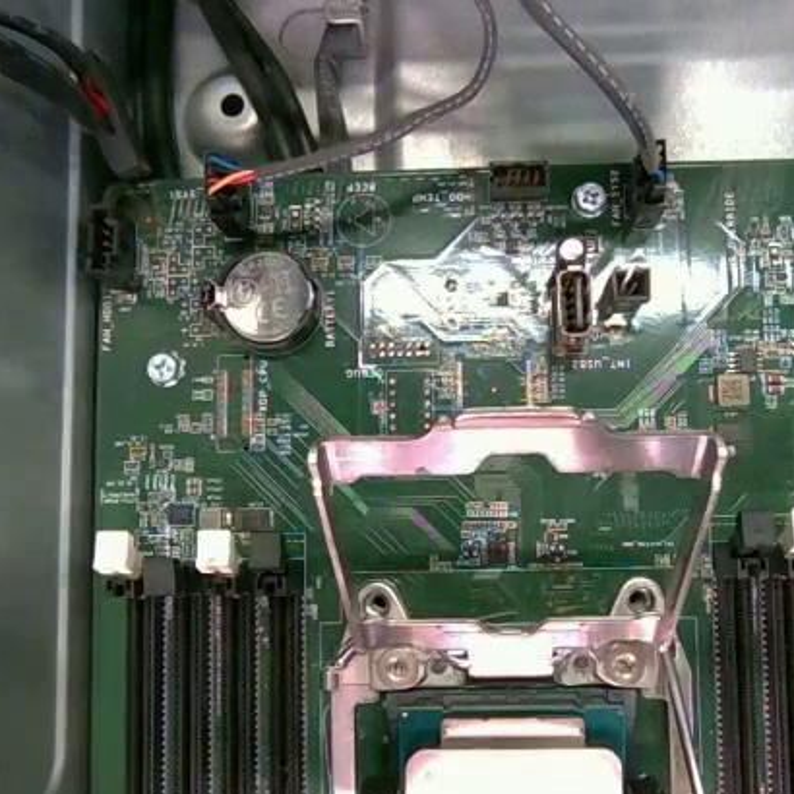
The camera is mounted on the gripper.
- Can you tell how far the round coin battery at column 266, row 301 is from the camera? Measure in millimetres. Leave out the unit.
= 163
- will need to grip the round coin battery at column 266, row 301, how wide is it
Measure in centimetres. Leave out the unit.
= 2.1
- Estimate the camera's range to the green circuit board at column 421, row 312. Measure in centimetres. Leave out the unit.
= 16.9
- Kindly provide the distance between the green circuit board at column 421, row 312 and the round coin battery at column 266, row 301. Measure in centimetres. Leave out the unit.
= 3.3
